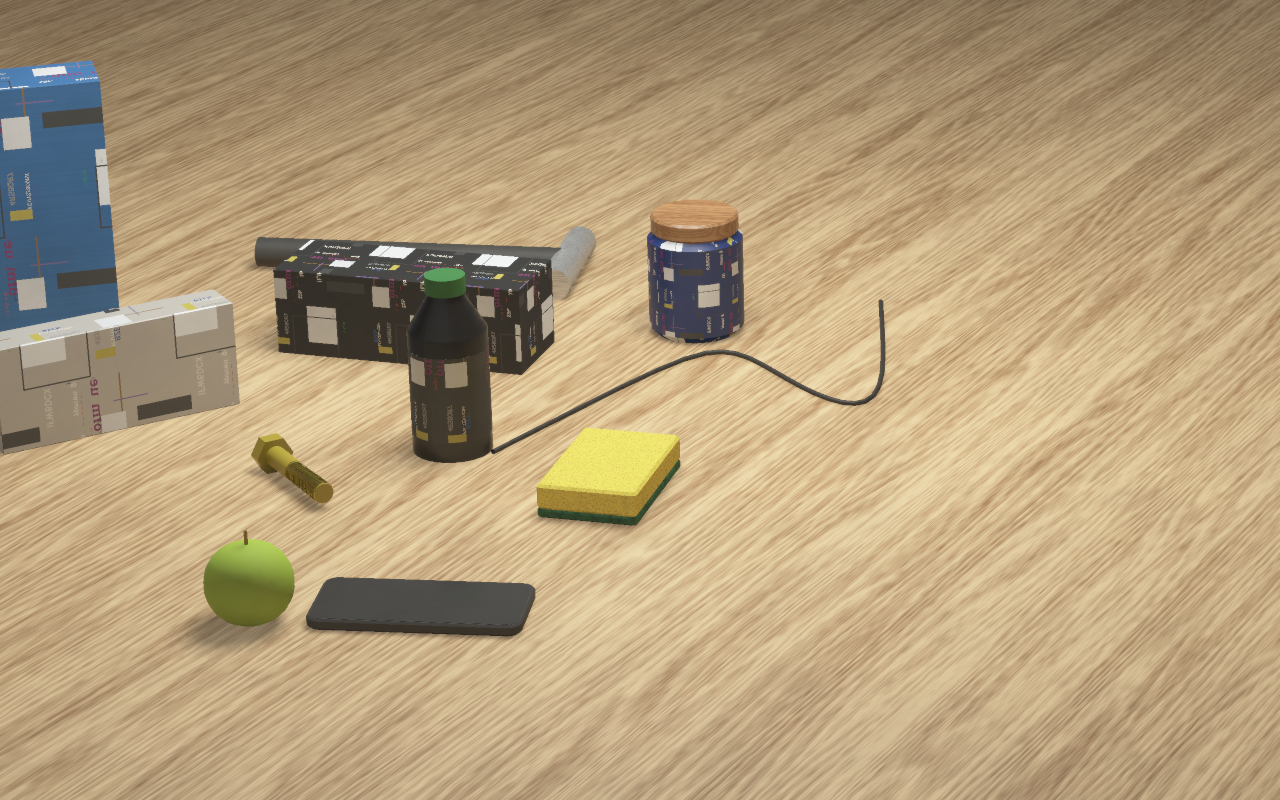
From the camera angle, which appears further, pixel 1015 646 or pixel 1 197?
pixel 1 197

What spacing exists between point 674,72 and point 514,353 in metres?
0.84

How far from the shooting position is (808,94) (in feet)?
11.48

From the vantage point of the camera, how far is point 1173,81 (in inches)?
137.94

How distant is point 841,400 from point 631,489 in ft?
0.87

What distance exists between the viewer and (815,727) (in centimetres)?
223.2

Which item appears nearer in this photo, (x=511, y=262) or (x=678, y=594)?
(x=678, y=594)

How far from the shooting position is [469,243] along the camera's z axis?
3112 millimetres

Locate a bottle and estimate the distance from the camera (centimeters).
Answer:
[449,373], 262.4 centimeters

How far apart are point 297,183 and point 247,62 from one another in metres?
0.41

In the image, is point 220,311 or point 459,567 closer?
point 459,567

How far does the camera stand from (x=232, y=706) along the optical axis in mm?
2283

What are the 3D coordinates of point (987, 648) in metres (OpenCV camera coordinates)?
(0.223, 0.160, 2.330)

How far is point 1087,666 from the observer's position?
2.30 metres

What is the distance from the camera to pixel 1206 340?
9.321 ft

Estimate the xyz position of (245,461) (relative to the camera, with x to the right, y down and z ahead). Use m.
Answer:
(-0.290, 0.045, 2.664)

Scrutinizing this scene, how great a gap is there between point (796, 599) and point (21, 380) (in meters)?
0.64

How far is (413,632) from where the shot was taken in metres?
2.38

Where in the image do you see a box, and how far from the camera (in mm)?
(387, 292), 2824 mm
